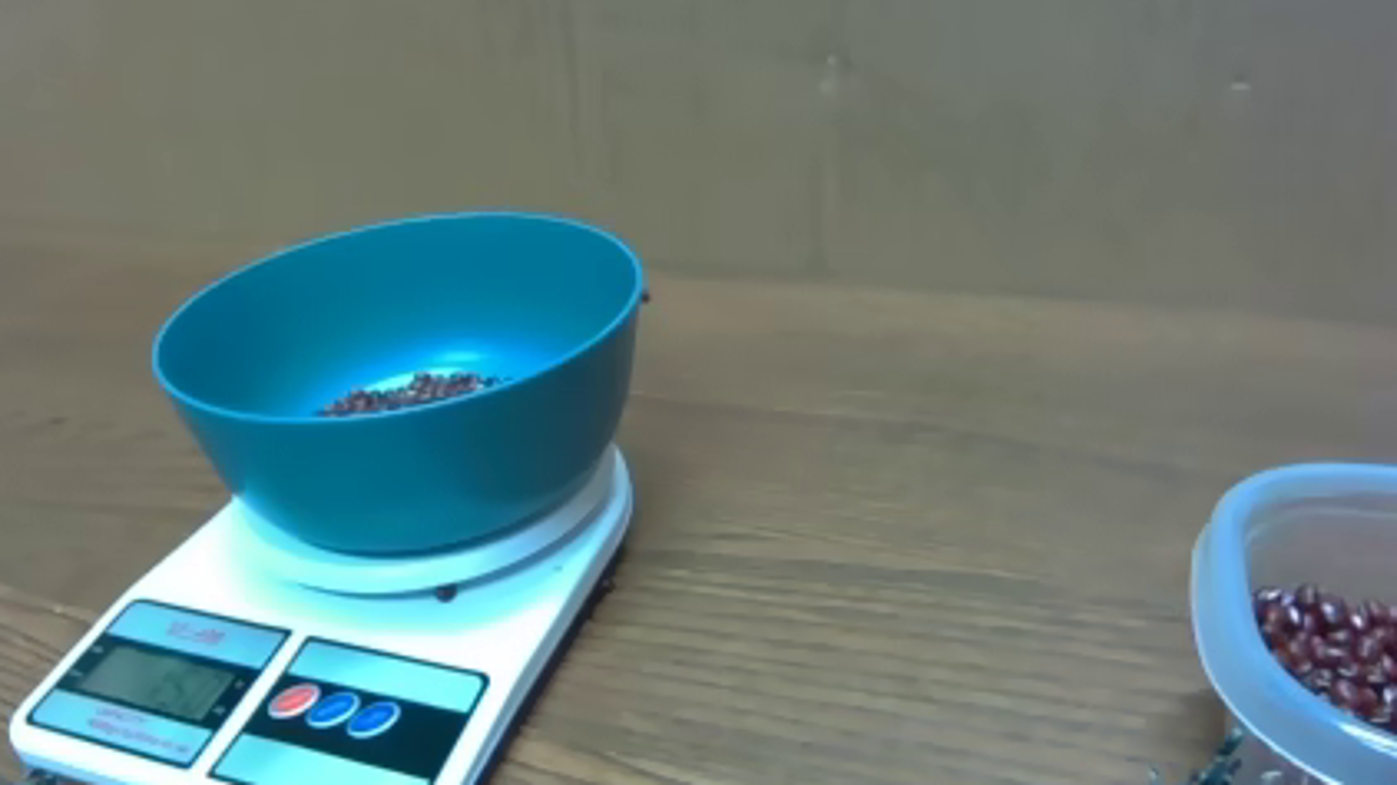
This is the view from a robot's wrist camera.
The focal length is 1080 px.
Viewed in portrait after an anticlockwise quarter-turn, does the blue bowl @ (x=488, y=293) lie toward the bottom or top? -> Bottom.
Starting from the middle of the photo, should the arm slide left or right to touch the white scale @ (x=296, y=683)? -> Left.
